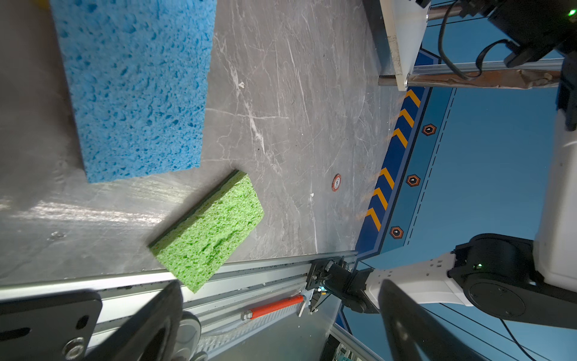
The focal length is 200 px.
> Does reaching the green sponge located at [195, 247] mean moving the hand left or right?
left
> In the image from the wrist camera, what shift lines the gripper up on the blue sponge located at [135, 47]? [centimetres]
left: 8.1 cm and up: 9.8 cm
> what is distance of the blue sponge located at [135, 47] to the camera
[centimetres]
11.4 cm
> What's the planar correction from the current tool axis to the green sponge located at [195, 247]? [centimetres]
left: 8.5 cm and down: 6.4 cm
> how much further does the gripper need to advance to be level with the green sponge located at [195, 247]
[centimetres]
9.3 cm
